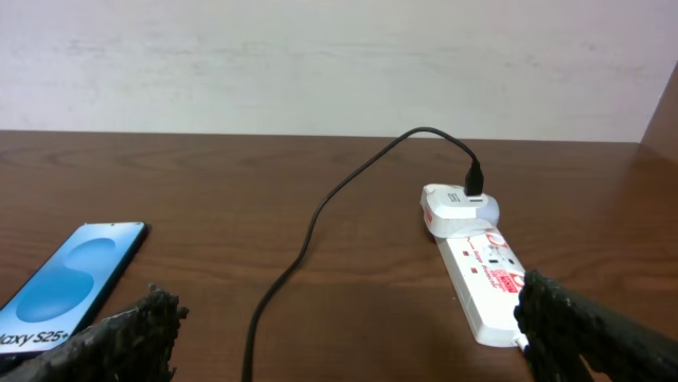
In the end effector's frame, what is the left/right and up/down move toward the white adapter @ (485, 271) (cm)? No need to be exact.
right: 13 cm / down: 12 cm
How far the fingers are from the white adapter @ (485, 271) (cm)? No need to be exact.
roughly 25 cm
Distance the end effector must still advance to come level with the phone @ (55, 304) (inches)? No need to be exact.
roughly 6 in
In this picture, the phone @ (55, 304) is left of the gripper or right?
left
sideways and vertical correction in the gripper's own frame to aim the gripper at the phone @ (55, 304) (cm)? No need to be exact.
left: 23 cm / down: 13 cm
